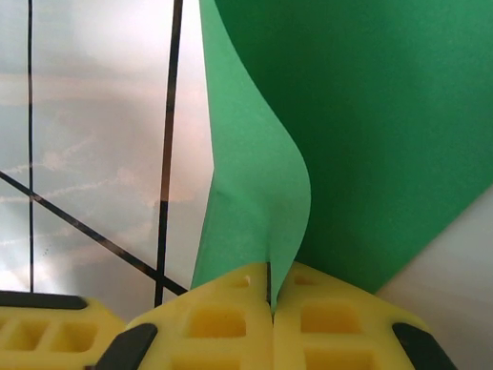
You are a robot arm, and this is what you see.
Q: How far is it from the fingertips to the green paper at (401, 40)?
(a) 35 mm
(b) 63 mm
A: (b)
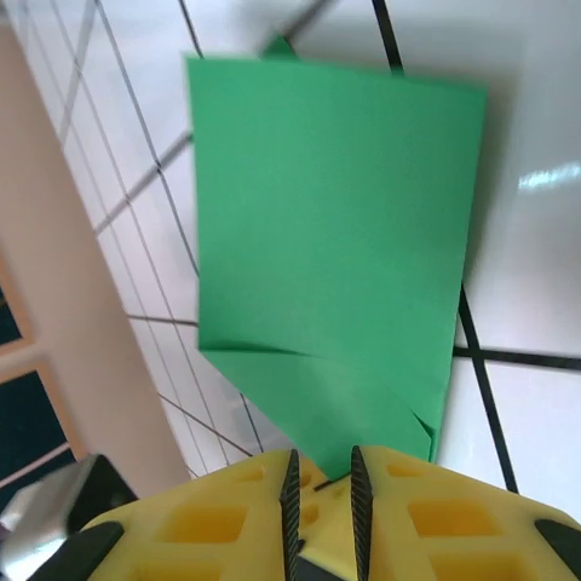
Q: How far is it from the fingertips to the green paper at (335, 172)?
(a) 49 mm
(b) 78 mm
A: (b)
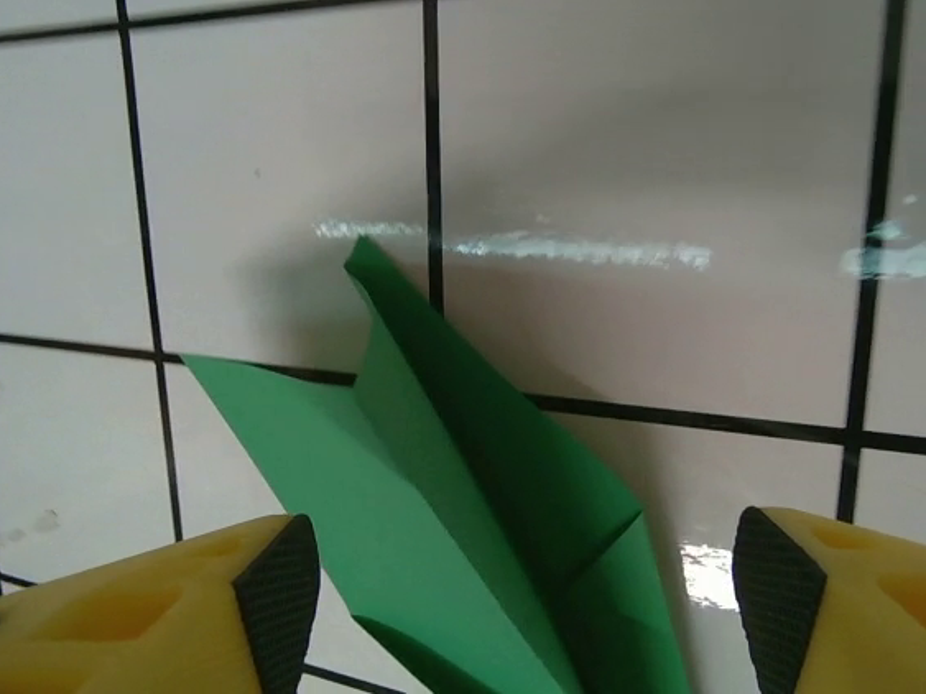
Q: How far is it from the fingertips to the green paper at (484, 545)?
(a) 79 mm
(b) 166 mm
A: (a)
